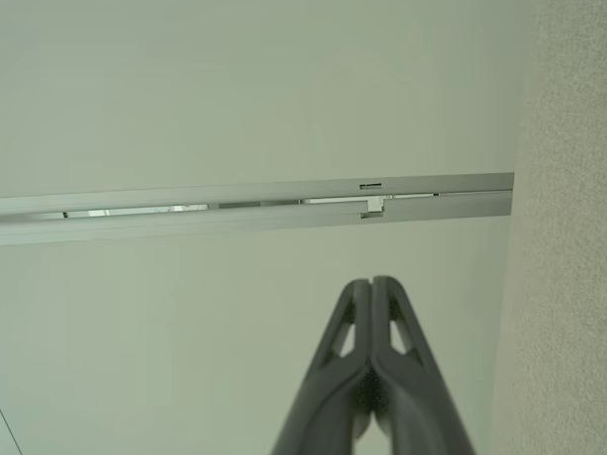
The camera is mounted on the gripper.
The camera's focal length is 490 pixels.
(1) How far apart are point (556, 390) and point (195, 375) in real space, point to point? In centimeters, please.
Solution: roughly 70 cm
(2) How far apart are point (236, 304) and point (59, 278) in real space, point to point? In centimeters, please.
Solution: roughly 28 cm
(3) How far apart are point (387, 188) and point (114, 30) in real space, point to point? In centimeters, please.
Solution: roughly 43 cm
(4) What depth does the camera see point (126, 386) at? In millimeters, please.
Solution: The depth is 872 mm.
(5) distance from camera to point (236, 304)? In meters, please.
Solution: It's about 0.81 m away.
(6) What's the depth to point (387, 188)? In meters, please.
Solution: Maybe 0.74 m.
